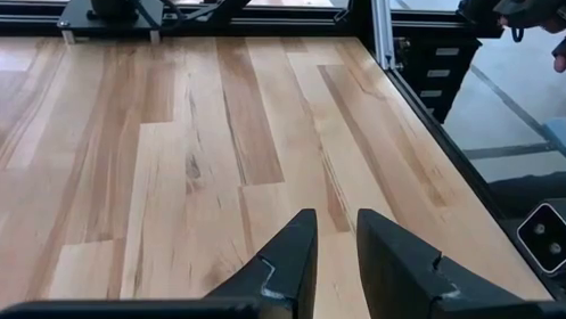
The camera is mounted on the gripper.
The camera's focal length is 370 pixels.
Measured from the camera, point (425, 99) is 27.6in away.
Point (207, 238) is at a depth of 11.7in.
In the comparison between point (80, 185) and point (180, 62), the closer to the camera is point (80, 185).
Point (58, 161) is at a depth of 13.7in.
